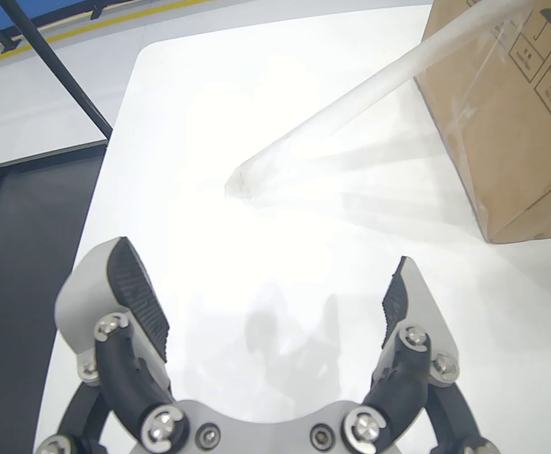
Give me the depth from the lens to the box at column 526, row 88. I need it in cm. about 17.6 centimetres
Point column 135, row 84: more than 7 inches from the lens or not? yes
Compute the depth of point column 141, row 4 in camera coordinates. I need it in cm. about 192.0 centimetres
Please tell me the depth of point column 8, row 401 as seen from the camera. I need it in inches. about 13.6 inches
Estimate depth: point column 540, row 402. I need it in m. about 0.172 metres
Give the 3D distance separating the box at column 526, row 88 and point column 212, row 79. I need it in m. about 0.341 metres
